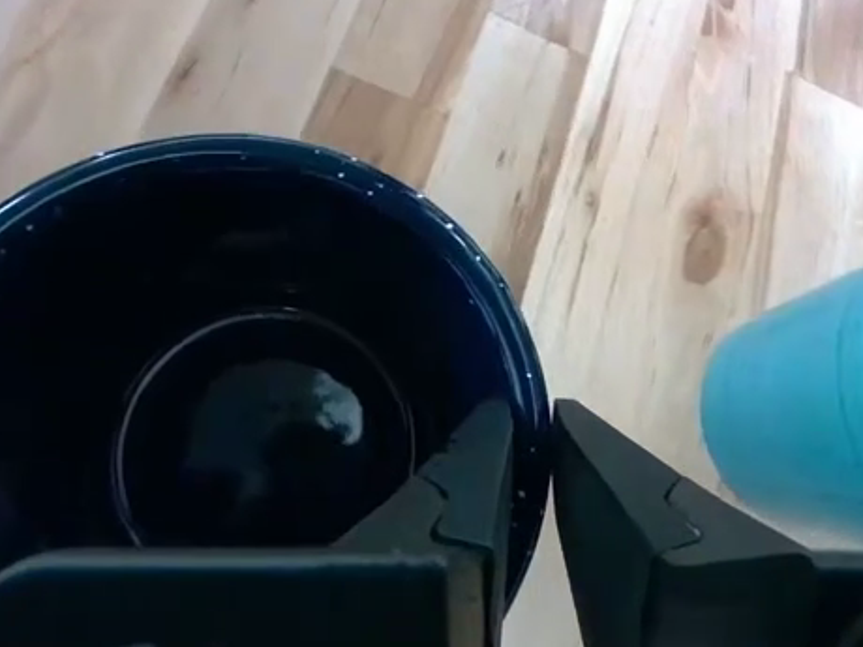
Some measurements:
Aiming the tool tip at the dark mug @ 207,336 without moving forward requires 75mm to the left and 4mm up.
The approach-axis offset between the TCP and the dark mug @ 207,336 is 35mm.
